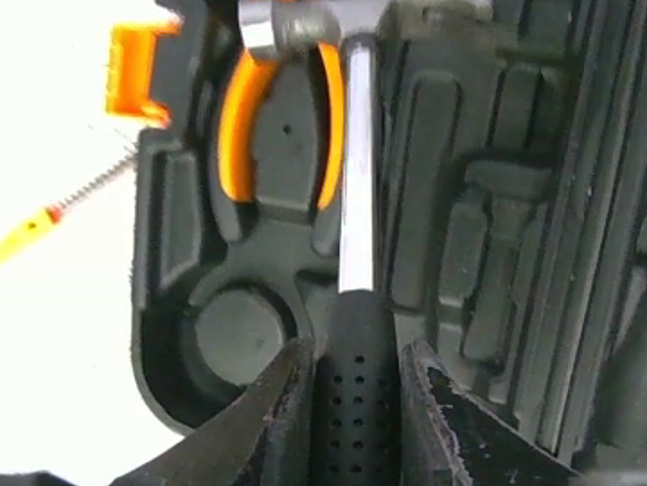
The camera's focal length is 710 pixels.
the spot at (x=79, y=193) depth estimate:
29.2 centimeters
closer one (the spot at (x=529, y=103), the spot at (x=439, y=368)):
the spot at (x=439, y=368)
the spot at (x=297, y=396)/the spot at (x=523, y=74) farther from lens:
the spot at (x=523, y=74)
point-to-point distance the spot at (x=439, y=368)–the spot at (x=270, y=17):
13.1 centimeters
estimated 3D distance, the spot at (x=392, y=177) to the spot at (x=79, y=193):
13.4 centimeters
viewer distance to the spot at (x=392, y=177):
23.8 centimeters
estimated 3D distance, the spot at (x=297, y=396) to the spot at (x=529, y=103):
14.6 centimeters
